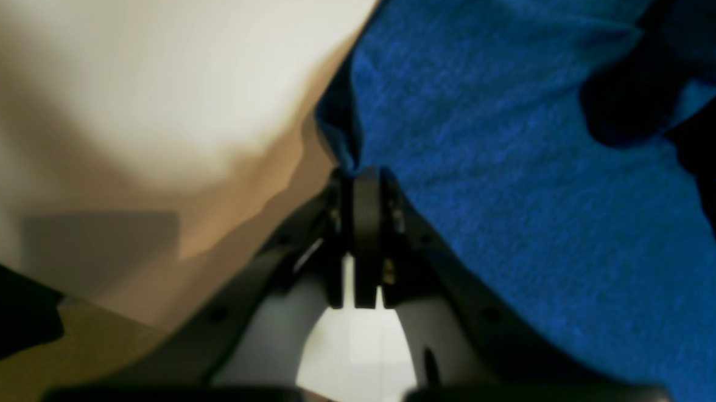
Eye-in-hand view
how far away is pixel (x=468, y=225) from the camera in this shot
143 mm.
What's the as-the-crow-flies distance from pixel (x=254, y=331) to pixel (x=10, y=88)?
127 mm.
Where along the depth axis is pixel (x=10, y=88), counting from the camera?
111 mm.
